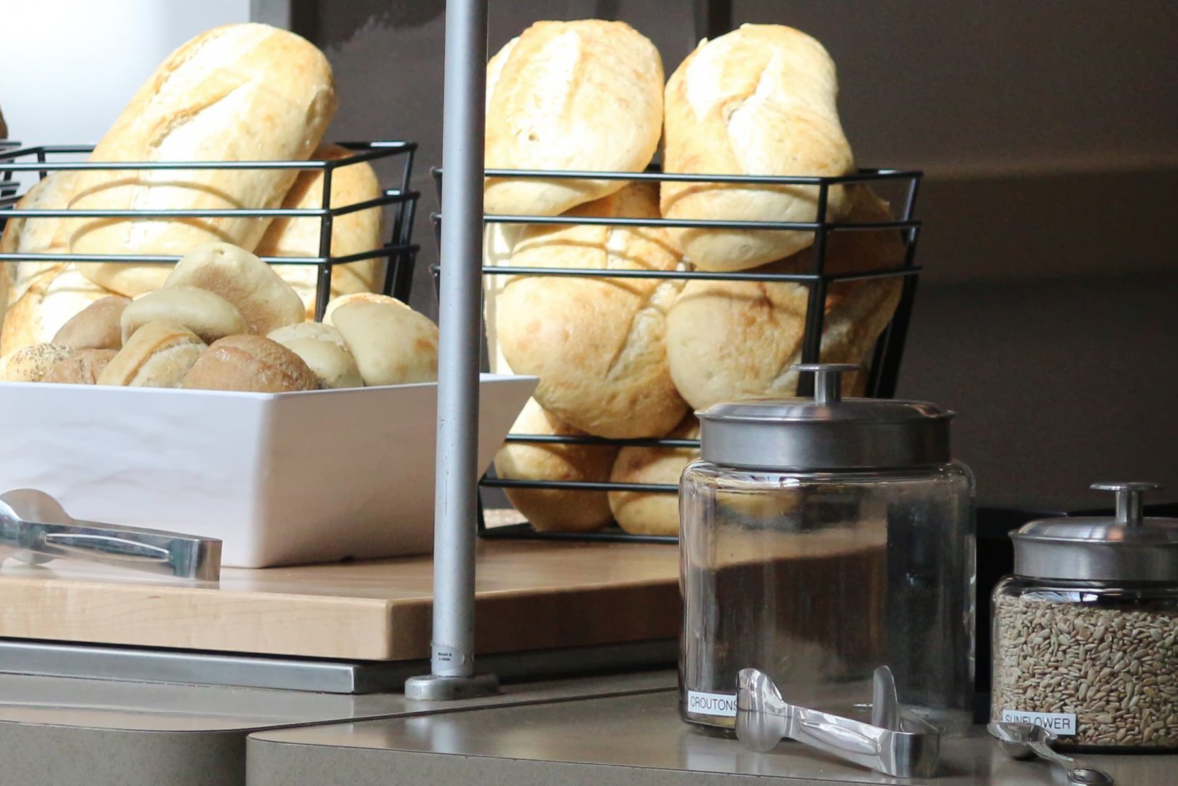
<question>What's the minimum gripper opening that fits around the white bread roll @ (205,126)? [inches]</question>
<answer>Approximately 4.7 in</answer>
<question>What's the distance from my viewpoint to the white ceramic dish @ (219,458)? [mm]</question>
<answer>Approximately 1501 mm</answer>
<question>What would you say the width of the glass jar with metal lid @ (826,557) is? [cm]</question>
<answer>Approximately 16.7 cm</answer>
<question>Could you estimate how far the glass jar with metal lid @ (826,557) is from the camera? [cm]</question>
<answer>Approximately 129.4 cm</answer>
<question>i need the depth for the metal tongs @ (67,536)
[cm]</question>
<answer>Approximately 148.9 cm</answer>
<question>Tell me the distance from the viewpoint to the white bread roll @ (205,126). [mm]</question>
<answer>Approximately 1817 mm</answer>
